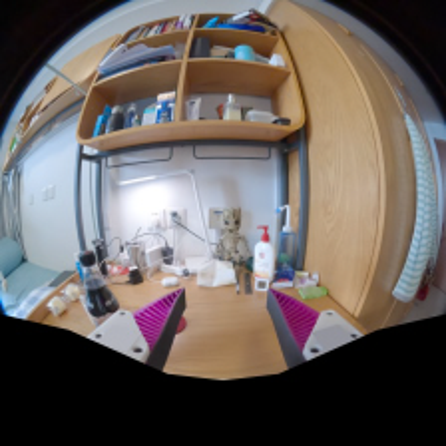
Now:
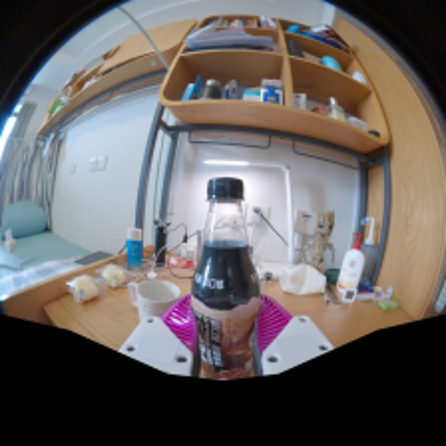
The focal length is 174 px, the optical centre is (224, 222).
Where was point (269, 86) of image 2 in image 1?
[163, 102]
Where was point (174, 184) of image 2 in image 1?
[105, 202]
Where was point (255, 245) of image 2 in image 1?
[179, 245]
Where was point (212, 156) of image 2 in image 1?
[130, 172]
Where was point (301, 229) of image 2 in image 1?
[216, 225]
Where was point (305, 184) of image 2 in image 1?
[217, 181]
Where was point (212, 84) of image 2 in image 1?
[116, 112]
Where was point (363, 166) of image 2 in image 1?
[281, 152]
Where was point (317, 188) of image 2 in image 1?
[230, 183]
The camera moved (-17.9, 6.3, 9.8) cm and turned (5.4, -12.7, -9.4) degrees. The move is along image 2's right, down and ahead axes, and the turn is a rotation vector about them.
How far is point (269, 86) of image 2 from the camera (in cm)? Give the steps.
Same point in image 1: (163, 102)
Lens distortion: too large to triangulate
Depth by eye: about 42.2 cm
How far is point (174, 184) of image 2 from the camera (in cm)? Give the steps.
Same point in image 1: (105, 202)
Lens distortion: too large to triangulate
Depth by eye: about 72.7 cm
